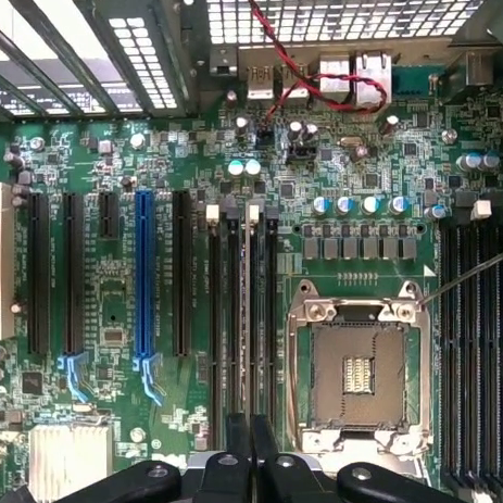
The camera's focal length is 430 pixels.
<question>Please tell me the depth of the green motherboard as seen from the camera.
A) 0.531 m B) 0.243 m</question>
<answer>B</answer>
<question>Please tell me the depth of the empty processor socket as seen from the camera.
A) 0.137 m B) 0.393 m C) 0.232 m</question>
<answer>C</answer>
<question>Please tell me the depth of the ram as seen from the camera.
A) 0.233 m B) 0.135 m C) 0.078 m</question>
<answer>A</answer>
